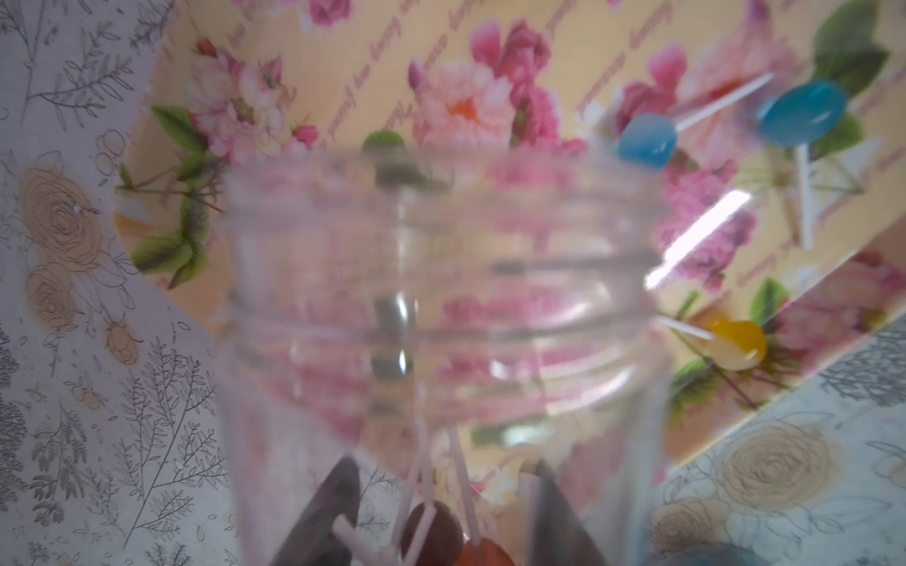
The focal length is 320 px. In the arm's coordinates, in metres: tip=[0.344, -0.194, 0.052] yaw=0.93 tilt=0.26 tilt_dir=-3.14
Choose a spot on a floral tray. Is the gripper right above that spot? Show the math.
Floral tray: pixel (278, 77)
Where the gripper would land: (455, 399)
Gap right in the image ≈ -0.058 m
Gap up in the image ≈ 0.111 m
Image right, in the arm's axes = (cos(yaw), sin(yaw)) = (cos(0.93), sin(0.93)) = (0.598, 0.802)
Image up, in the arm's axes = (-sin(yaw), cos(yaw)) = (-0.802, 0.598)
Move = gap right * image right + gap up * image up = -0.058 * (0.598, 0.802) + 0.111 * (-0.802, 0.598) = (-0.124, 0.020) m
Target = tip + move = (0.344, -0.194) + (-0.124, 0.020) = (0.220, -0.174) m
Length of the move = sqrt((-0.124)^2 + 0.020^2) = 0.126 m
Lined up (within 0.02 m)? 0.126 >= 0.02, so no
